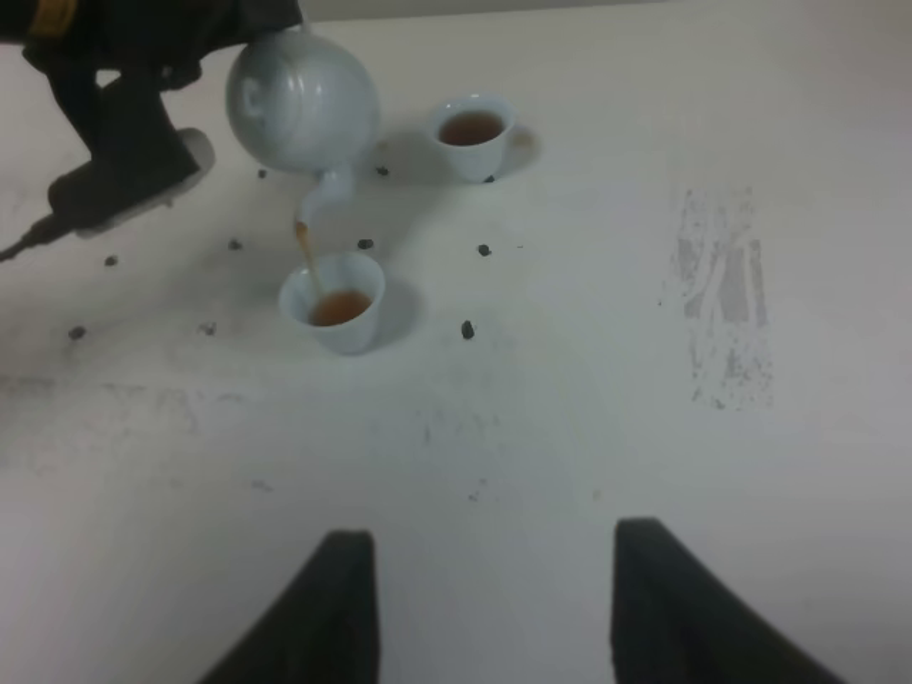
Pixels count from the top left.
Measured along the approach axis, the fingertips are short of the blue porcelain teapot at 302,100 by 12.6 inches.
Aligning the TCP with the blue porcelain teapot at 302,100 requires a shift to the left.
